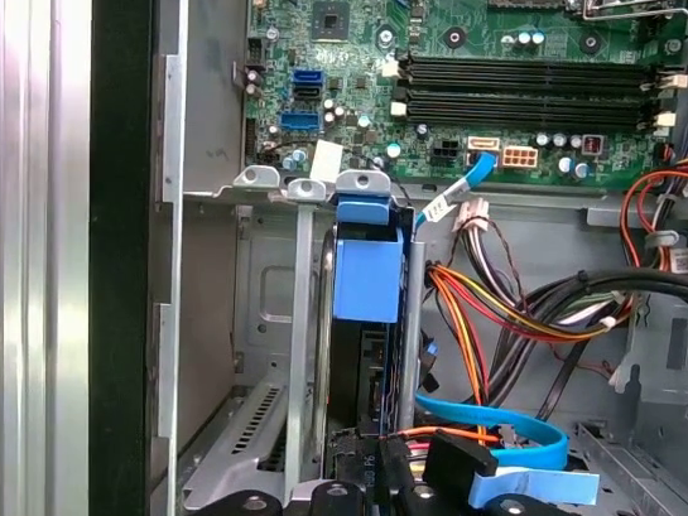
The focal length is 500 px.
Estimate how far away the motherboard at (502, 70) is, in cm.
27.1
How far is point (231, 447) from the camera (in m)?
0.229
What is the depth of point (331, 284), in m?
0.169
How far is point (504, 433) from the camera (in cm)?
20.0
